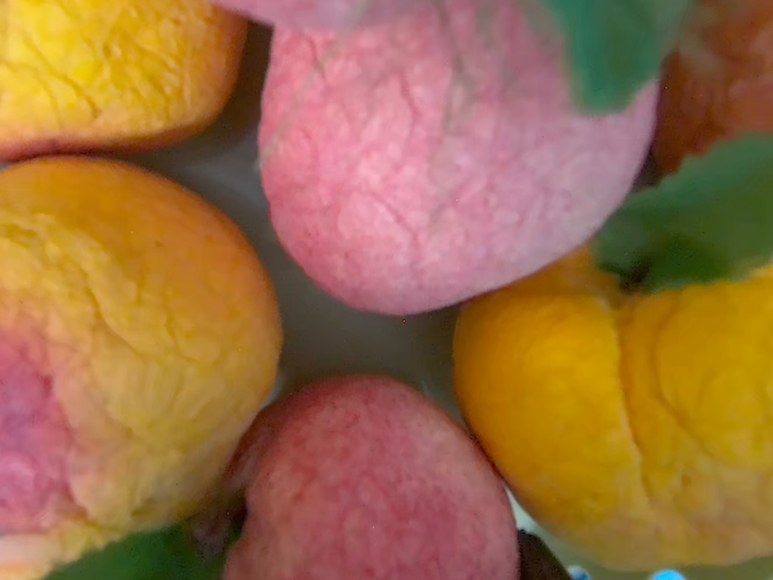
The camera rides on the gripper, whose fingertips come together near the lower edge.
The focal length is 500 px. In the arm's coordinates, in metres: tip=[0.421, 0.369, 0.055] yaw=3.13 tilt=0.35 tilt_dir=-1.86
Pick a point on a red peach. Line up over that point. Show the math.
Red peach: pixel (365, 538)
Where the gripper would land: (354, 566)
Error right in the picture ≈ -0.001 m
Error up in the picture ≈ 0.021 m
Picture right, in the arm's axes = (cos(yaw), sin(yaw)) = (cos(3.13), sin(3.13)) = (-1.000, 0.012)
Picture up, in the arm's axes = (-sin(yaw), cos(yaw)) = (-0.012, -1.000)
Move = error right × picture right + error up × picture up = -0.001 × (-1.000, 0.012) + 0.021 × (-0.012, -1.000) = (0.001, -0.021) m
New position = tip + move = (0.421, 0.369) + (0.001, -0.021) = (0.422, 0.348) m
Length of the move = √(0.001² + (-0.021)²) = 0.021 m
Already lined up (within 0.02 m)? 0.021 ≥ 0.02, so no
